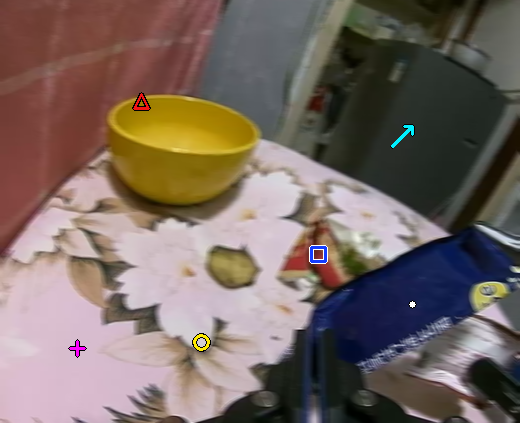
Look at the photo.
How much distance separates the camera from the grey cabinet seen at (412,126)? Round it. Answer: The grey cabinet seen at (412,126) sits about 0.99 m away.
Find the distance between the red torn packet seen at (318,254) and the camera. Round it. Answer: Approximately 0.22 m.
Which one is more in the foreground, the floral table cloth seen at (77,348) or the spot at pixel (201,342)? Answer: The floral table cloth seen at (77,348) is nearer.
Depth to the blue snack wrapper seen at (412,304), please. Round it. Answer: The camera is 0.10 m from the blue snack wrapper seen at (412,304).
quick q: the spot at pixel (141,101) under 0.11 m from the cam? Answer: Nope.
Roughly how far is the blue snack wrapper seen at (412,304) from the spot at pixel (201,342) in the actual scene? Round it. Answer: Looks like 0.11 m.
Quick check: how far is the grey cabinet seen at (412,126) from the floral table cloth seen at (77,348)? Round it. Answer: My estimate is 1.15 m.
